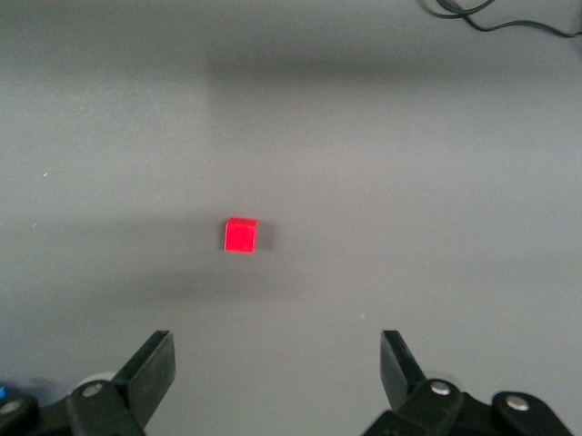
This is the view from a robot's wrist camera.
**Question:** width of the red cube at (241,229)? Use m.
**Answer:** 0.037 m

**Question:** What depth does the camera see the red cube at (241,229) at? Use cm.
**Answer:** 43.4 cm

